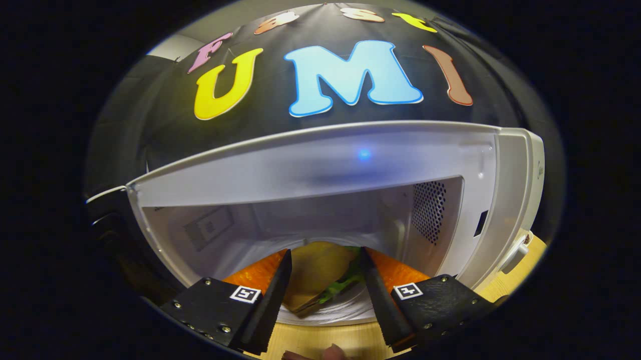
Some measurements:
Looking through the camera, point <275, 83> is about 35.3 cm away.
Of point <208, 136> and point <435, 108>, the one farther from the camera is point <208, 136>.
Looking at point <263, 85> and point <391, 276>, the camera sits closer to point <391, 276>.
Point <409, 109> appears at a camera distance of 33.0 cm.
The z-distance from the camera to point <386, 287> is 7.6 cm.
